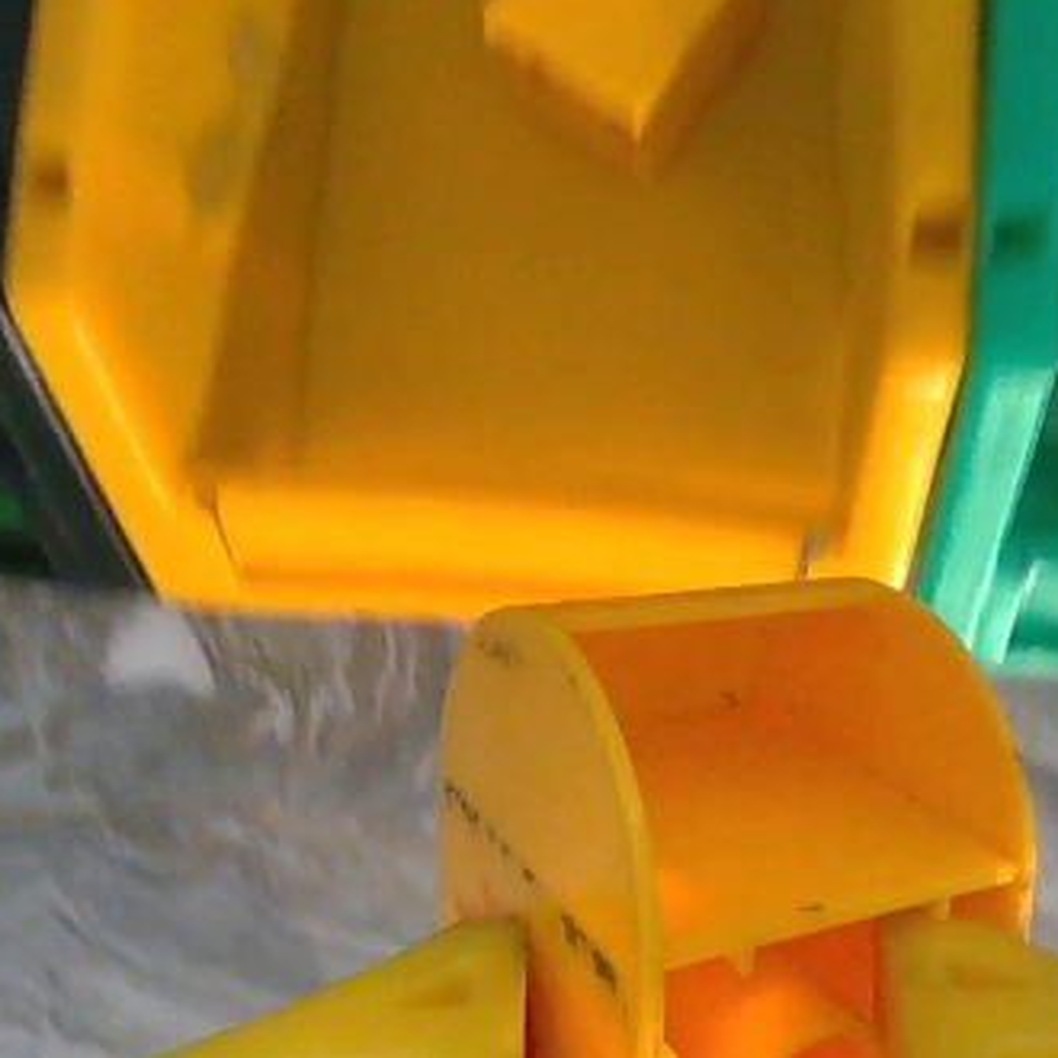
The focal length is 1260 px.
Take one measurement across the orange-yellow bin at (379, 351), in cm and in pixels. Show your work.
Real span ≈ 12.2 cm
Edge pixels: (14, 177), (969, 177)
Apparent span = 969 - 14 = 955 px
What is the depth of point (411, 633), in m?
0.237
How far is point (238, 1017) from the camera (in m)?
0.237
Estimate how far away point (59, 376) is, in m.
0.168
